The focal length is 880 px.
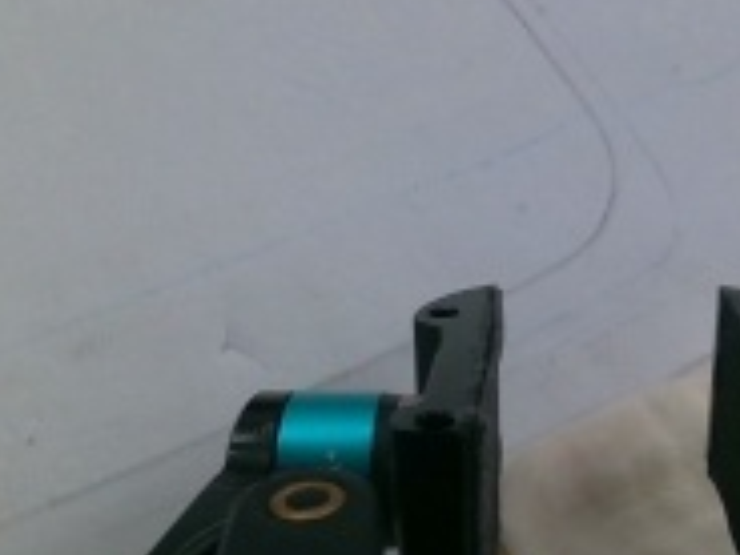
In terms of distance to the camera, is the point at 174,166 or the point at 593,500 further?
the point at 174,166

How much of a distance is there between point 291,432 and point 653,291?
80mm

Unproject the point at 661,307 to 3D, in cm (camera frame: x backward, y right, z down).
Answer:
(-13.8, 4.8, 0.5)

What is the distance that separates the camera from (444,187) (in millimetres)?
150

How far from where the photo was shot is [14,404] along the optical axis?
0.415 feet

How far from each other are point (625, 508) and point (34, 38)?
0.415ft

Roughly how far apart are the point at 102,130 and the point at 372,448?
0.094 metres

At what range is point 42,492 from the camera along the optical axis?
120mm

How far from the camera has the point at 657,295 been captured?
0.458 feet

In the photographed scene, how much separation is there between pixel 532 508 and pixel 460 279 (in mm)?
39

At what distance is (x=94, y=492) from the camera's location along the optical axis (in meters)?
0.120

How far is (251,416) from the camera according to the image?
0.278 feet

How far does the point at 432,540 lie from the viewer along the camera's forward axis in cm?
7.3

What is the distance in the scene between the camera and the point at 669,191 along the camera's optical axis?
152mm

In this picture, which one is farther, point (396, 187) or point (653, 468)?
point (396, 187)

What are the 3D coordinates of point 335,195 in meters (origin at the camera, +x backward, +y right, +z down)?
(-0.148, -0.005, -0.013)

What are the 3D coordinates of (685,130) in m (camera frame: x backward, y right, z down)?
(-0.160, 0.060, -0.028)

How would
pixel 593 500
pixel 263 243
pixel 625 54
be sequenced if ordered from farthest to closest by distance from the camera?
1. pixel 625 54
2. pixel 263 243
3. pixel 593 500

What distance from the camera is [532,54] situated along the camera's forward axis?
169 mm

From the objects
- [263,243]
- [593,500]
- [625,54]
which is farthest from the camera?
[625,54]

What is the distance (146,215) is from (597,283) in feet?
0.237

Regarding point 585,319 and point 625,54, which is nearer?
point 585,319
